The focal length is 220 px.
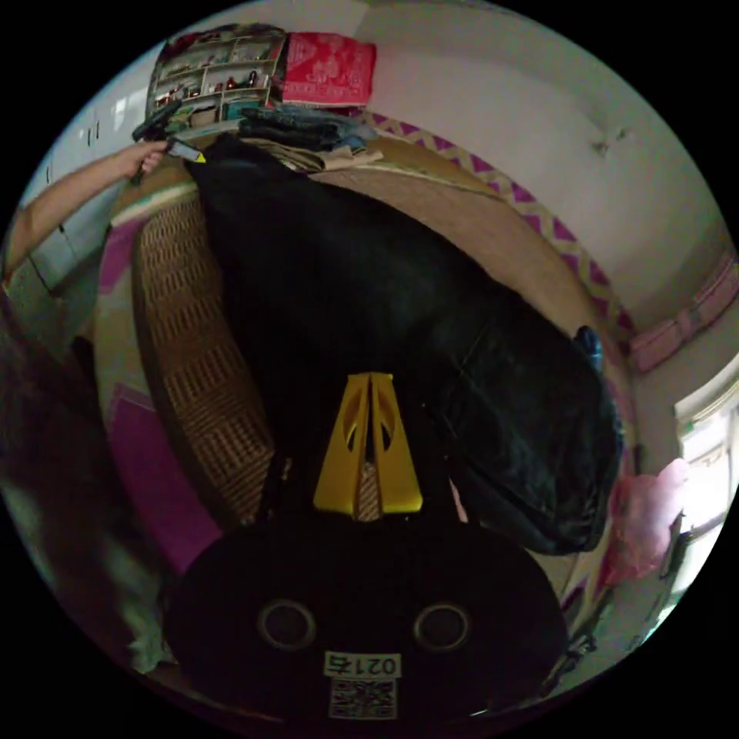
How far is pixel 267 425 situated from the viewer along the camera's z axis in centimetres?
20.5

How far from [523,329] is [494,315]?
6.8 centimetres

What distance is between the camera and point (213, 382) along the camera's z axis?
0.20 metres

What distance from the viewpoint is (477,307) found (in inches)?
12.42

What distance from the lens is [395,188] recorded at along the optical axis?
1.774ft

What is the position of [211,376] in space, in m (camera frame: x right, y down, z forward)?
(-0.169, 0.001, 0.197)

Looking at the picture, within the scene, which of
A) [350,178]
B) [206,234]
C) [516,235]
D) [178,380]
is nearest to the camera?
[178,380]

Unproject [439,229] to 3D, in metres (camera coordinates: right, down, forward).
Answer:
(0.184, -0.387, 0.491)

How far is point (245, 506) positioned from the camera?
6.36 inches

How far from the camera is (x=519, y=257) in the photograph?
668 mm

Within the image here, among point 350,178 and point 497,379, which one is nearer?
point 497,379

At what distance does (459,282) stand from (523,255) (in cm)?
72.9

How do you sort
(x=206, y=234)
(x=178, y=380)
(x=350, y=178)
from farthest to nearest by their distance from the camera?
1. (x=350, y=178)
2. (x=206, y=234)
3. (x=178, y=380)

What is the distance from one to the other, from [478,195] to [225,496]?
64.45 inches

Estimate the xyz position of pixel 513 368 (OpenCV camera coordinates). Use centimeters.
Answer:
(21.9, -1.1, 29.1)

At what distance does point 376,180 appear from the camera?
0.53 meters

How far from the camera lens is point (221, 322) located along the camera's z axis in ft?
0.74

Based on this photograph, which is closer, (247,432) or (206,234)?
(247,432)

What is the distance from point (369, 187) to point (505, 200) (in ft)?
6.04

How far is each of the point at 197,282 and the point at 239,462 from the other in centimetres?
24.5

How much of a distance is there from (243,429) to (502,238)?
3.386 feet

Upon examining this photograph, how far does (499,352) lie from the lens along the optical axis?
0.30 m

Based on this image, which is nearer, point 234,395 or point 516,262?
point 234,395
